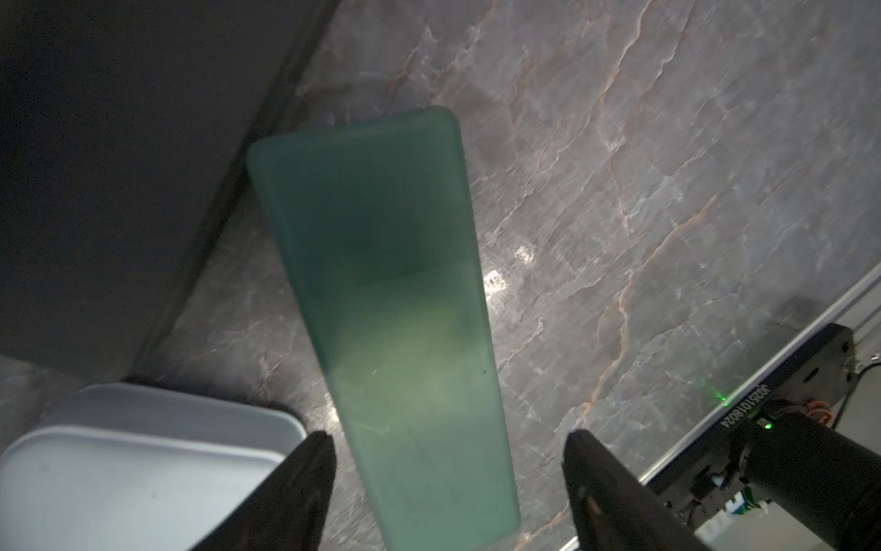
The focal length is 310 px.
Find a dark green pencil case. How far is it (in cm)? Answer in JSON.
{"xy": [381, 286], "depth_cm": 11.3}
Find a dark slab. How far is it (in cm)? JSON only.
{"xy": [119, 167], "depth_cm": 9.1}
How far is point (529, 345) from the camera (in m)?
0.169
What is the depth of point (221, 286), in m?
0.124
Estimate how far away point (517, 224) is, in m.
0.149
